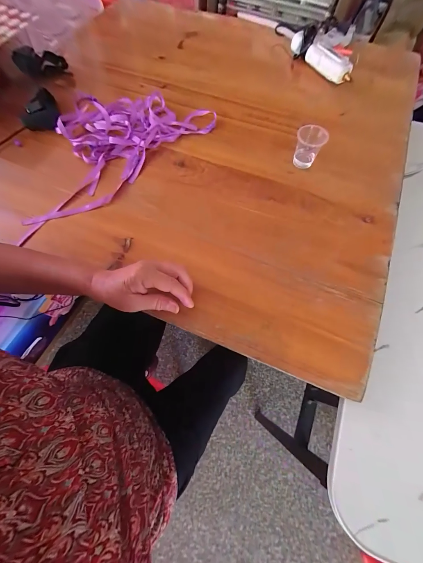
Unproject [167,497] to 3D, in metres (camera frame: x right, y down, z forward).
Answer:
(-0.076, 0.369, 0.408)

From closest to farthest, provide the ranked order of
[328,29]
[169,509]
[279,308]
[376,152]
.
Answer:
1. [279,308]
2. [169,509]
3. [376,152]
4. [328,29]

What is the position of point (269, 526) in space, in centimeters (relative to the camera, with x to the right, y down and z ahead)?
(20.1, 84.8, 82.6)

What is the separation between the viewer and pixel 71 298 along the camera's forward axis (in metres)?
1.00

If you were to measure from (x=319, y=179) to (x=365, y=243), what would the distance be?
0.14 m

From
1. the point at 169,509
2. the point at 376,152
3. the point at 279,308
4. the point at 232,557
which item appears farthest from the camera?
the point at 232,557

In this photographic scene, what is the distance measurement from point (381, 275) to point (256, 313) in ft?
0.65

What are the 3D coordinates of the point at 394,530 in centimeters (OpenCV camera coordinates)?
(22.3, 30.4, 29.1)

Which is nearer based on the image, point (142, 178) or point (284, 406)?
point (142, 178)

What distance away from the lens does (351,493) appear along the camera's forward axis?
0.33m

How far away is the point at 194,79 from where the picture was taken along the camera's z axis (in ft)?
1.80

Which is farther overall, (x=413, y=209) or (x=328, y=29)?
(x=328, y=29)

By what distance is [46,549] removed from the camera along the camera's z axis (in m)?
0.18

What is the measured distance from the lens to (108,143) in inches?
17.98

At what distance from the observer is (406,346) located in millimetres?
376

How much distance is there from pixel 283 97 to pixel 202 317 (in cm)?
51.4

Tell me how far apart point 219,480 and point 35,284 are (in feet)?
3.11

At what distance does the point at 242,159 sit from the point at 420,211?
1.176 feet

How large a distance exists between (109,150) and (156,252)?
0.25m

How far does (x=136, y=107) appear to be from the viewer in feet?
1.62

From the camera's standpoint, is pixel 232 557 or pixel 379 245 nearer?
pixel 379 245

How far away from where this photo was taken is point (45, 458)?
9.18 inches

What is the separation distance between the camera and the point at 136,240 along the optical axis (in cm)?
39.2
